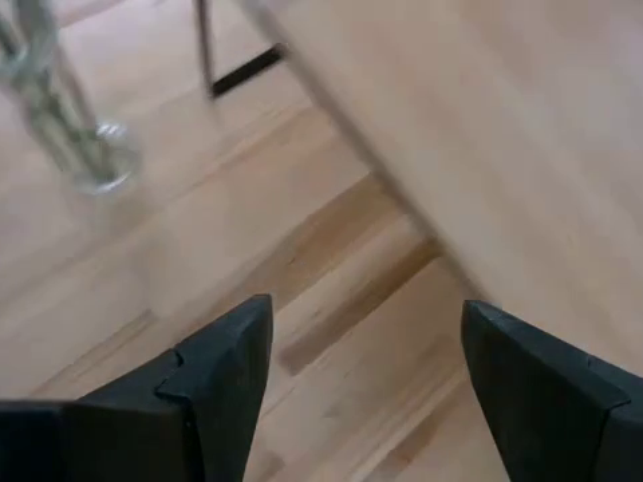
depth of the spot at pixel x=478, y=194 207 mm.
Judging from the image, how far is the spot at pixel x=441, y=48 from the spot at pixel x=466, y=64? 16 mm.
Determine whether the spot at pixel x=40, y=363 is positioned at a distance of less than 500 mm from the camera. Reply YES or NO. YES.
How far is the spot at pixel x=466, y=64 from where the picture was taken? 220 mm.
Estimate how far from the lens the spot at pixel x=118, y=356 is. 296 mm.
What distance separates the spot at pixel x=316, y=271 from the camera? 336 mm.
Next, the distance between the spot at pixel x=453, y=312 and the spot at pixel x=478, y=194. 168 mm.
